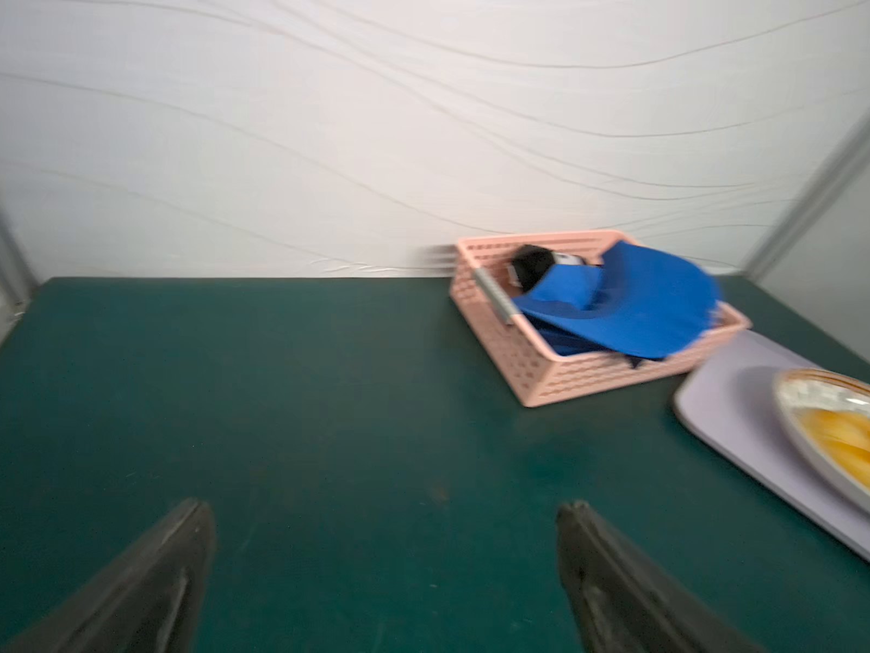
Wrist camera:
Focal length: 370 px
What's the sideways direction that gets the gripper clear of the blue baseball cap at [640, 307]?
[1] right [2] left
2
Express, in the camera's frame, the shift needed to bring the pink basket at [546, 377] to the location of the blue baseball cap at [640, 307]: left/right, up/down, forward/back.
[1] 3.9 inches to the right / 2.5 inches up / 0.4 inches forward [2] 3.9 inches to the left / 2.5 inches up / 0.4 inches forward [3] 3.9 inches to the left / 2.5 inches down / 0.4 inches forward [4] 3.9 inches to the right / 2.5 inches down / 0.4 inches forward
1
